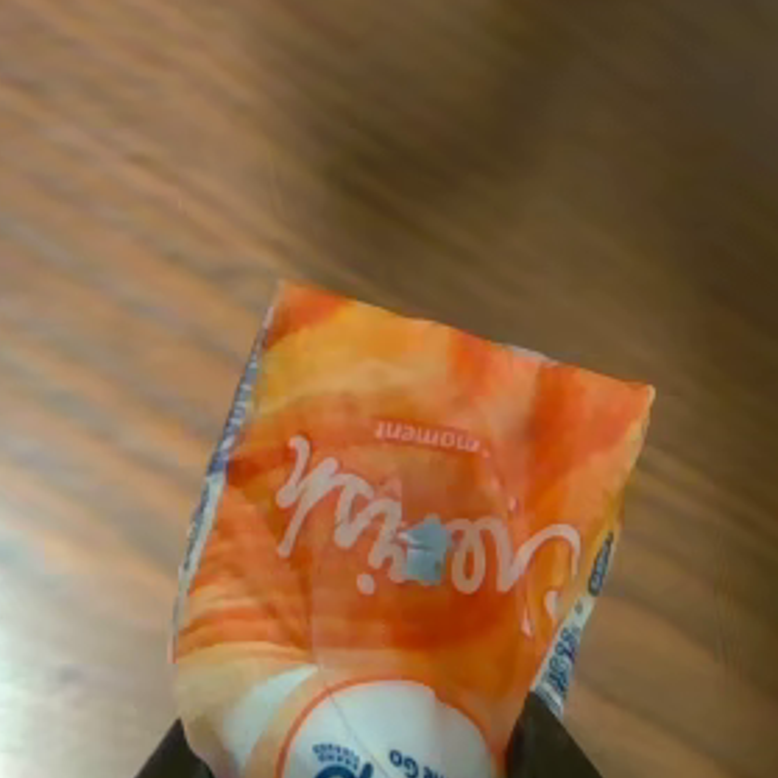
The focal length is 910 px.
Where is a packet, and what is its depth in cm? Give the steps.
Position in the image: (402, 531)
Opposite edges: (183, 589), (571, 671)
Apparent span = sqrt((571 - 183)**2 + (671 - 589)**2) = 397 px
Real span ~ 4.1 cm
Distance from the camera = focal length * real span / apparent span = 910 * 4.1 / 397 = 9.4 cm
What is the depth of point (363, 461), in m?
0.092
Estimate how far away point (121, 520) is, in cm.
19.5
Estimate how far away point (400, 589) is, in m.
0.087
